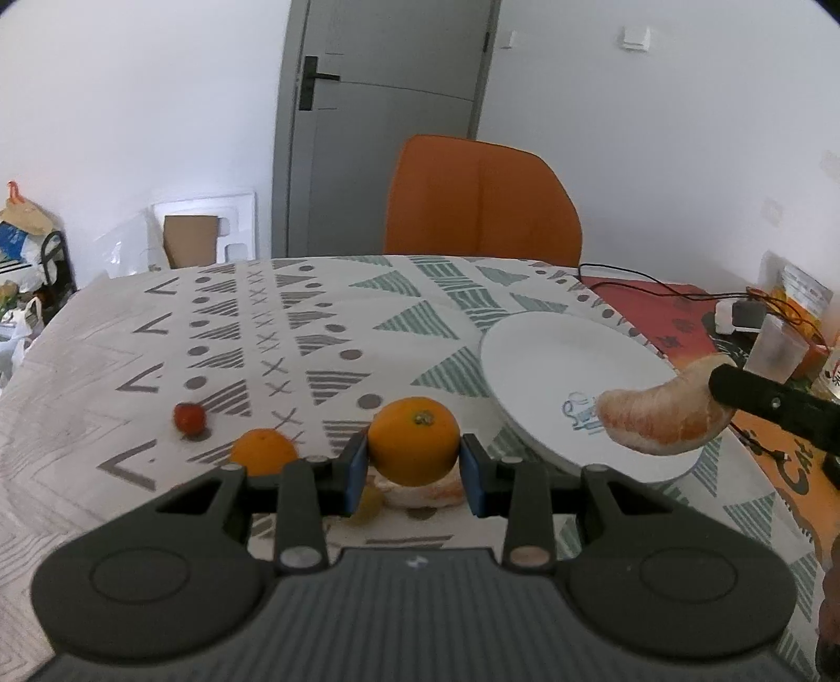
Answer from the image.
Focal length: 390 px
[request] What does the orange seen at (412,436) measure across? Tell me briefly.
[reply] About 3.3cm, judging by the image.
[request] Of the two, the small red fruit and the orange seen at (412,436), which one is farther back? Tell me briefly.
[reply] The small red fruit is the more distant one.
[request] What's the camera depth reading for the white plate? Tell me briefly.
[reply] About 33.0cm.
